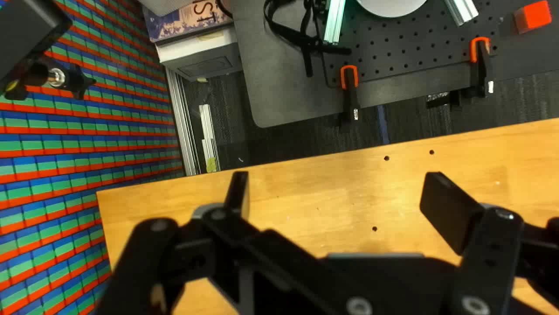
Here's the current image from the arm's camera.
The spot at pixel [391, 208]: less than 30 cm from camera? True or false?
False
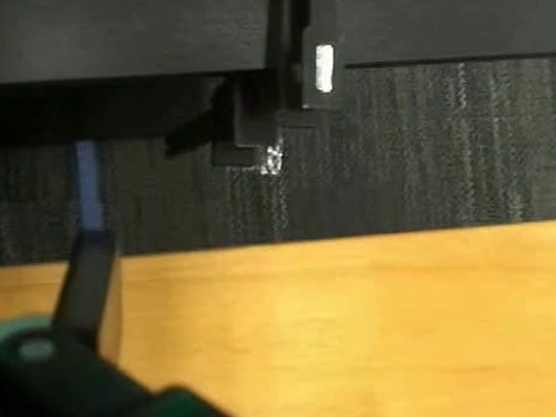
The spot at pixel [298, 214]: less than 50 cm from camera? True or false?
False
